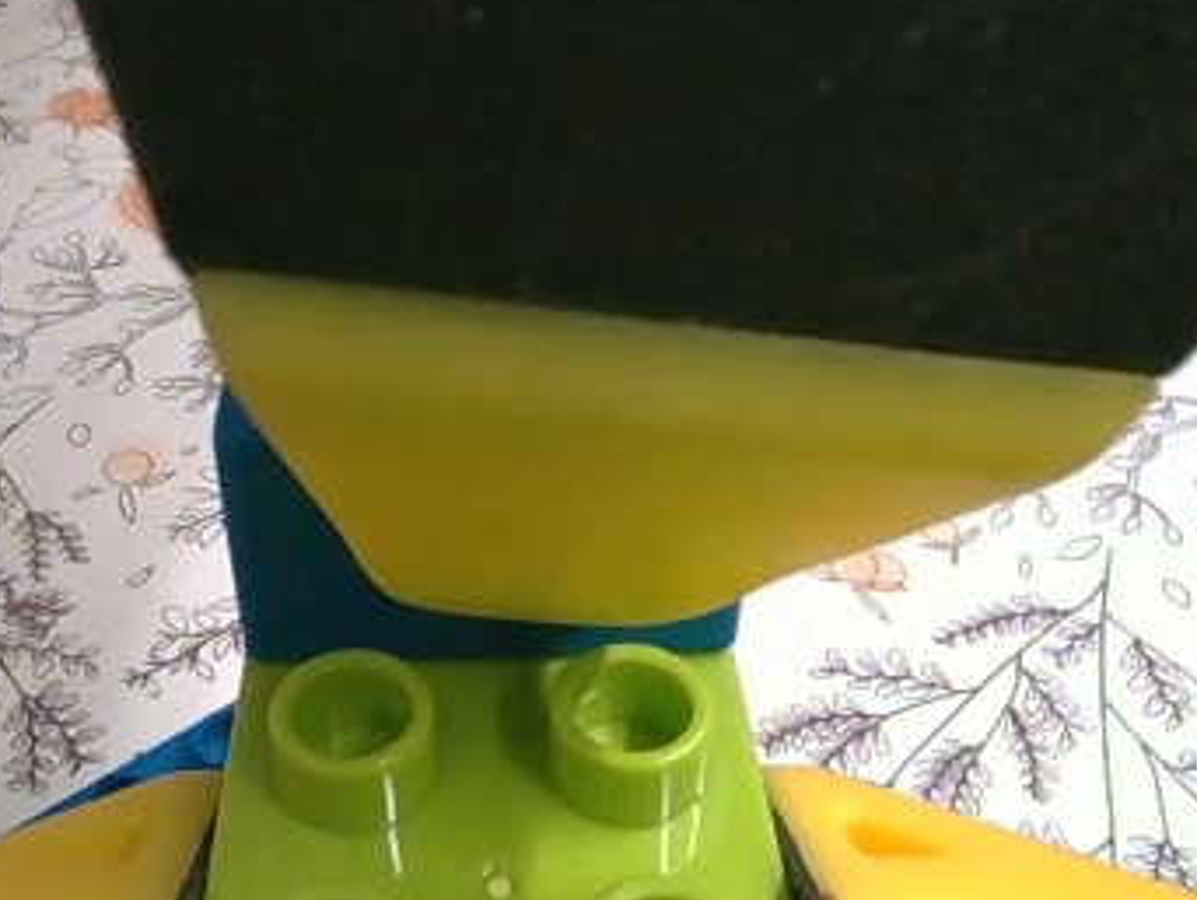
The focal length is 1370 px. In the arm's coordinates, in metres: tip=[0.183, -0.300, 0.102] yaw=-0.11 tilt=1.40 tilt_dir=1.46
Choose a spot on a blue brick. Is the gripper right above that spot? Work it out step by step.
Blue brick: pixel (309, 576)
Spot straight below the gripper: (493, 840)
Gap right in the picture ≈ -0.011 m
Gap up in the picture ≈ 0.002 m
Picture right, in the arm's axes = (cos(yaw), sin(yaw)) = (cos(-0.11), sin(-0.11)) = (0.994, -0.110)
Picture up, in the arm's axes = (-sin(yaw), cos(yaw)) = (0.110, 0.994)
Move = gap right × picture right + gap up × picture up = -0.011 × (0.994, -0.110) + 0.002 × (0.110, 0.994) = (-0.011, 0.003) m
Goal = tip + move = (0.183, -0.300) + (-0.011, 0.003) = (0.172, -0.297) m
Distance to move = √((-0.011)² + 0.003²) = 0.011 m
Lined up (within 0.02 m)? 0.011 < 0.02, so yes
